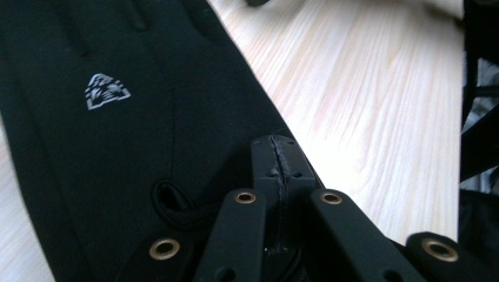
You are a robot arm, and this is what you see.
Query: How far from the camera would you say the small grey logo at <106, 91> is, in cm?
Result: 10.8 cm from the camera.
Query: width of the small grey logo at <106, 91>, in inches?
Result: Around 0.6 in across.
